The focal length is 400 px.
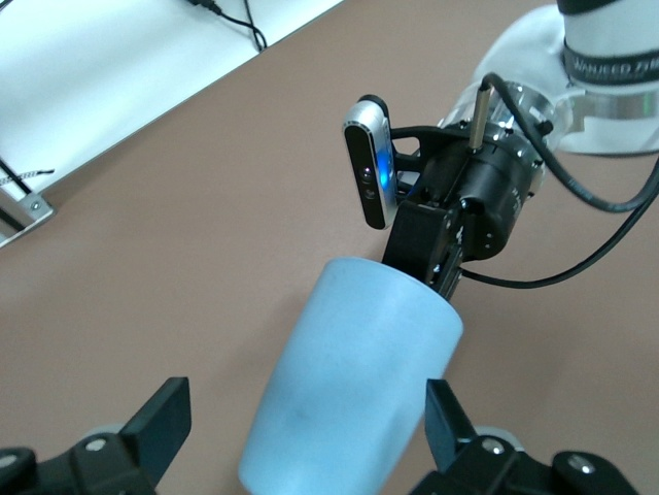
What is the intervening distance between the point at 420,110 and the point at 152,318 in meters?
0.53

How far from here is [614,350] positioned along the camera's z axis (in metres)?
0.58

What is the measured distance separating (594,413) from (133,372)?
1.968ft

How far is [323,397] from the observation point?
0.21 metres

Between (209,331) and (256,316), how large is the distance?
0.197 feet

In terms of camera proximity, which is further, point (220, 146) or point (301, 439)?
point (220, 146)

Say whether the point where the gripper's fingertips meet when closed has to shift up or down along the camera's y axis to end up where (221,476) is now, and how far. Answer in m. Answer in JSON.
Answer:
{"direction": "down", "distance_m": 0.186}

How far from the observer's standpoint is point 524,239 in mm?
624

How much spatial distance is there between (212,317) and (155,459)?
1.262 ft

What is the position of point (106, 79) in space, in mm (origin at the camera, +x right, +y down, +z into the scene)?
(-325, -247, 568)

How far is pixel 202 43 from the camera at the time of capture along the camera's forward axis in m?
0.63

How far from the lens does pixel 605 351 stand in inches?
22.77

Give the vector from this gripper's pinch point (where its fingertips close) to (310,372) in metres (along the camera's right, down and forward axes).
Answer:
(-0.002, 0.002, 0.048)

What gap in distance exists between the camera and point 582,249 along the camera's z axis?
63.5cm

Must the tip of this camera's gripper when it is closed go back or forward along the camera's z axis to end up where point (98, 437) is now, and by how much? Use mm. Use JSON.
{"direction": "back", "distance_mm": 53}

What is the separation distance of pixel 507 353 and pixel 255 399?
343 mm

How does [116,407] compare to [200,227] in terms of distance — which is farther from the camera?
[200,227]

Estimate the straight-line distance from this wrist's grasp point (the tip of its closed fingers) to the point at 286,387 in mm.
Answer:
56

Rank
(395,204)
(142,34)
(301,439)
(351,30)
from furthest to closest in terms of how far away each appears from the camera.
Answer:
(351,30) > (142,34) > (395,204) > (301,439)

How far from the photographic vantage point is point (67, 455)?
104 mm

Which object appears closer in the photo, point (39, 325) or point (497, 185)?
point (497, 185)

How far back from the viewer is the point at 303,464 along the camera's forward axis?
19.8cm

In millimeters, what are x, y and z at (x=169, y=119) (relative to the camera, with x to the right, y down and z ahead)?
(-242, -197, 589)

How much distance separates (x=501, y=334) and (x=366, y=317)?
0.42 metres

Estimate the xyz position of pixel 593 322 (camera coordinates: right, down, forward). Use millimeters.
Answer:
(390, 105, 591)

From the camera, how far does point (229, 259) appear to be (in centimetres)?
52.7

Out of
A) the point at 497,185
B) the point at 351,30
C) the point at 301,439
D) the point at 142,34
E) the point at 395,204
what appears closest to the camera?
the point at 301,439
